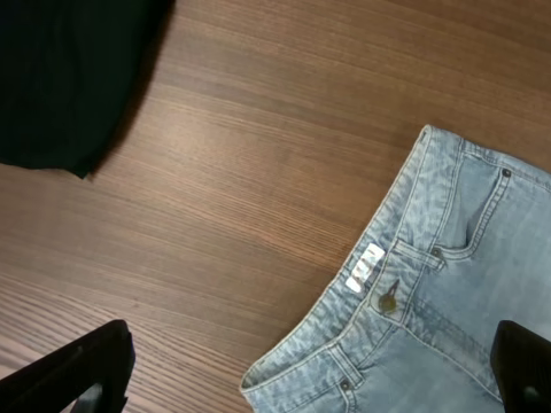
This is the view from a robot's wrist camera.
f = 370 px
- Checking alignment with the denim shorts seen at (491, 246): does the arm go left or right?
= right
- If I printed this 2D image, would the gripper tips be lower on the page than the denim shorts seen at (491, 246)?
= Yes.
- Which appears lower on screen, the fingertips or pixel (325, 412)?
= Pixel (325, 412).
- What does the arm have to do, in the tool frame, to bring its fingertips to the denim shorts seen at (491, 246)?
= Right by 183 mm, down by 132 mm, forward by 257 mm.
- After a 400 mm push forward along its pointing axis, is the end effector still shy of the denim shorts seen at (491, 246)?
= No.
